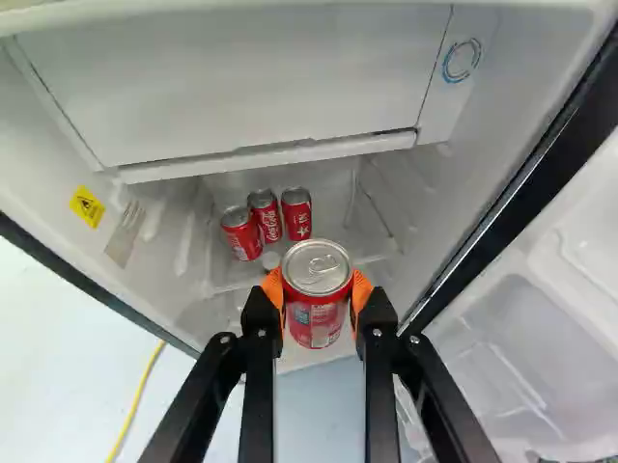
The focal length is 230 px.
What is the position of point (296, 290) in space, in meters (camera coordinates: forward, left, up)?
(0.130, 0.012, -0.028)

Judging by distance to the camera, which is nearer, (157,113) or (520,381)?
(157,113)

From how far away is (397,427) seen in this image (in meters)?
0.09

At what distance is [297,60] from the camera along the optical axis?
0.19 m

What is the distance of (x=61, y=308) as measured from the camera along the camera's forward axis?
80.2cm

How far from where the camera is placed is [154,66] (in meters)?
0.17

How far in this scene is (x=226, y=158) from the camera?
0.25 meters

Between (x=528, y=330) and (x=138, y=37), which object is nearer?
(x=138, y=37)

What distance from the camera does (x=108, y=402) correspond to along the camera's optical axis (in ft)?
2.04

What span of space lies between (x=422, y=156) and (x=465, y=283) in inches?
7.77

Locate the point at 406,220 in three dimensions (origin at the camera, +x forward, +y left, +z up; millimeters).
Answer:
(434, -166, 39)

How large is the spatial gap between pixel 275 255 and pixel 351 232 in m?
0.30

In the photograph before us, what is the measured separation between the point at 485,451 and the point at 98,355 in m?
1.01

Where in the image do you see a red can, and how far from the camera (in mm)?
(317, 323), 145 mm

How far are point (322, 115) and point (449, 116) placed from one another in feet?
0.52

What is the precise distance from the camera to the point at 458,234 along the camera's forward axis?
0.32 metres

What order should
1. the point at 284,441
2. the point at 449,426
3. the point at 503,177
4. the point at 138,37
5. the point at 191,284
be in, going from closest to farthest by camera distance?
the point at 449,426
the point at 138,37
the point at 503,177
the point at 191,284
the point at 284,441

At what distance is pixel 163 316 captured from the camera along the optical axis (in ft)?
0.97
